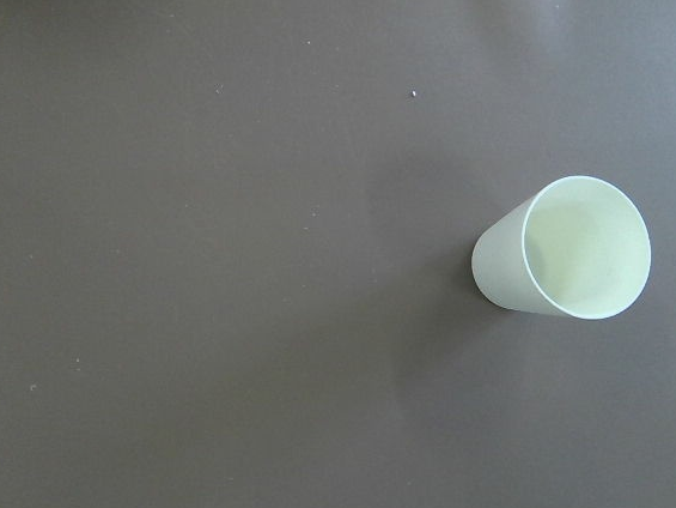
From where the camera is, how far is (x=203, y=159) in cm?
33.8

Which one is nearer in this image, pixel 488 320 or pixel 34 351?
pixel 34 351

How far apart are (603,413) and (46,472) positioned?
33.7cm

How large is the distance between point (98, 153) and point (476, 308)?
0.818ft

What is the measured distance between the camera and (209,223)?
332 millimetres

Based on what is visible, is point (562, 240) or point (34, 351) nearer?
point (34, 351)

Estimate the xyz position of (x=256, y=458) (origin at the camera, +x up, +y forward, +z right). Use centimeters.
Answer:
(-11.6, 31.7, -4.6)

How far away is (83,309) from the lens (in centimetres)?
31.1

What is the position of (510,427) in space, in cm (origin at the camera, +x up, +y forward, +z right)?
(-11.0, 35.1, 10.9)

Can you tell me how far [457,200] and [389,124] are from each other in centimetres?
6.8

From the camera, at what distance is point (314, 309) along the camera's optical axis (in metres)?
0.34

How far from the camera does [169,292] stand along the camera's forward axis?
0.32 m

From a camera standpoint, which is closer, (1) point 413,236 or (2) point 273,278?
(2) point 273,278

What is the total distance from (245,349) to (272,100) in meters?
0.16

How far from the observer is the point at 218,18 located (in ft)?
1.16

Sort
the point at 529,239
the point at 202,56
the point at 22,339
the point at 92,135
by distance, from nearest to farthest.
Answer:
the point at 22,339 → the point at 92,135 → the point at 202,56 → the point at 529,239

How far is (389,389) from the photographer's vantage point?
339 millimetres

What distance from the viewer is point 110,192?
0.32 meters

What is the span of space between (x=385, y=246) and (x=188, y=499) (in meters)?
0.18

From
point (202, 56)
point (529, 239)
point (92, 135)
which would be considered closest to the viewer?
point (92, 135)

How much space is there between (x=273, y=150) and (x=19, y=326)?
17.3 centimetres

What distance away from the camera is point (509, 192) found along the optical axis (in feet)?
1.24

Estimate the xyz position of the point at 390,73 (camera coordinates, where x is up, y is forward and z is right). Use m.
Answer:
(0.121, 0.372, 0.035)
